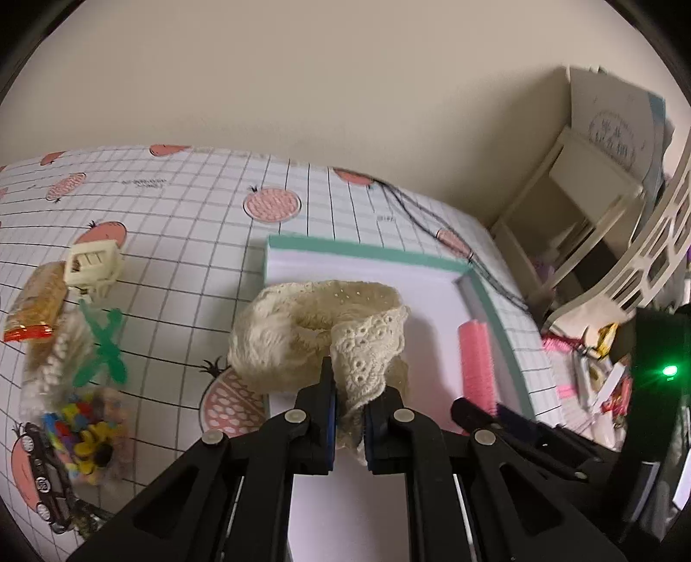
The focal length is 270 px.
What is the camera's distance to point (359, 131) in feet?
1.178

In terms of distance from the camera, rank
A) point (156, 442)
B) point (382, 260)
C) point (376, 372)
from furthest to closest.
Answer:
1. point (382, 260)
2. point (156, 442)
3. point (376, 372)

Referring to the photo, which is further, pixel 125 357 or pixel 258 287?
pixel 258 287

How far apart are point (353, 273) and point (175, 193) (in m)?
0.219

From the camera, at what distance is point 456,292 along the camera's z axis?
0.950ft

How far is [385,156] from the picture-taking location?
15.61 inches

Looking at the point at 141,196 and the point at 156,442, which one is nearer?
the point at 156,442

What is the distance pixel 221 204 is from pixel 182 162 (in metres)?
0.119

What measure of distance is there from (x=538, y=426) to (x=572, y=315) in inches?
10.93

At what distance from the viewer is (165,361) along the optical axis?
14.7cm

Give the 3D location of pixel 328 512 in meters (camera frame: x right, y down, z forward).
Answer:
(-0.010, 0.133, 0.125)

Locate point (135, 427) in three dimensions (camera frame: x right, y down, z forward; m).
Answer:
(-0.131, 0.082, 0.113)

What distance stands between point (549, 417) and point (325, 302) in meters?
0.313

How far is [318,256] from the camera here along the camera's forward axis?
0.231 m

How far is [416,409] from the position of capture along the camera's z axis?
18.8 cm

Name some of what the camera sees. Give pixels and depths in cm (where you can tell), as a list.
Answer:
- cream lace scrunchie (320,333)
- teal-rimmed tray (367,252): 24.2 cm

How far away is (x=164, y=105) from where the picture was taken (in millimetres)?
256

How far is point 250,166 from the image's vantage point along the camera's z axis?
307 mm
